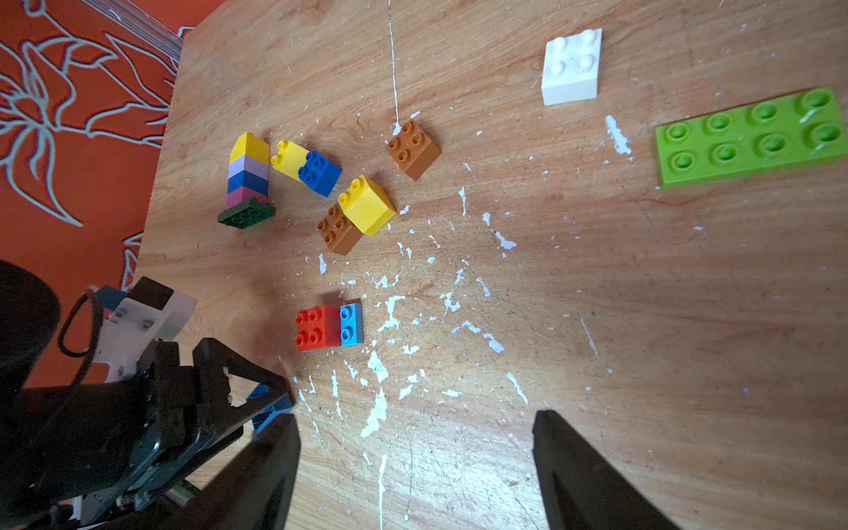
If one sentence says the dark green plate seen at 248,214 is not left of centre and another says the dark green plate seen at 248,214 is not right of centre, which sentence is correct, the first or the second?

the second

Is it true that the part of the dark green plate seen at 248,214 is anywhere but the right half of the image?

yes

